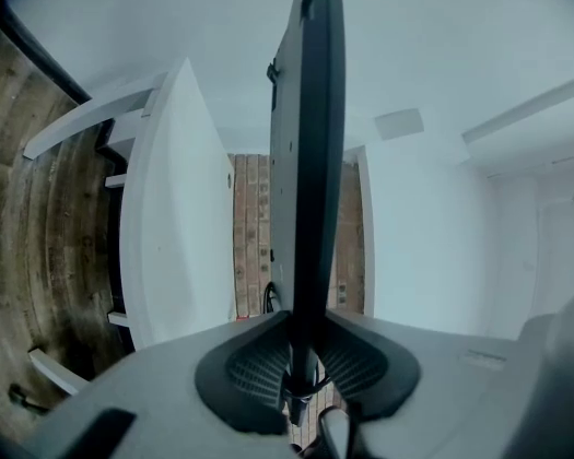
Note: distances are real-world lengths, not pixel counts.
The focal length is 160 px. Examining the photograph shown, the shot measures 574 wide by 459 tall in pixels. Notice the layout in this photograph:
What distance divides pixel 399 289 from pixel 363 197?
1.831 ft

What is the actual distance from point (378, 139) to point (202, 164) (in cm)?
88.1

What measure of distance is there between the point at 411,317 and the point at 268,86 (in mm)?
1409

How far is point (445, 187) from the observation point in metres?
0.850

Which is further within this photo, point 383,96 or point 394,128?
point 394,128

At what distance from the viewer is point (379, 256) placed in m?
0.766

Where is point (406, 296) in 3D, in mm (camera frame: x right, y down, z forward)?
(674, 383, 764)

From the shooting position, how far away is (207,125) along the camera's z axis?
1.426ft

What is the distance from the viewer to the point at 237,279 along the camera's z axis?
0.810 metres

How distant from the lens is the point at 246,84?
0.550 metres

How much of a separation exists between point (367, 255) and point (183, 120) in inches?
36.80

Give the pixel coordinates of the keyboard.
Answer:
(315, 120)

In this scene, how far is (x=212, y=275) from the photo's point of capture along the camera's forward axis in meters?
0.508

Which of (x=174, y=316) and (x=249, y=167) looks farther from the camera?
(x=249, y=167)

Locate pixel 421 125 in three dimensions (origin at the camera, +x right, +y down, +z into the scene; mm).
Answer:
(693, -557, 625)

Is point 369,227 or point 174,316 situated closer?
point 174,316

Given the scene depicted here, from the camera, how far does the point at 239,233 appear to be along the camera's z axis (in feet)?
2.726

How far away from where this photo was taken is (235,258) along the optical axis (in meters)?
0.817
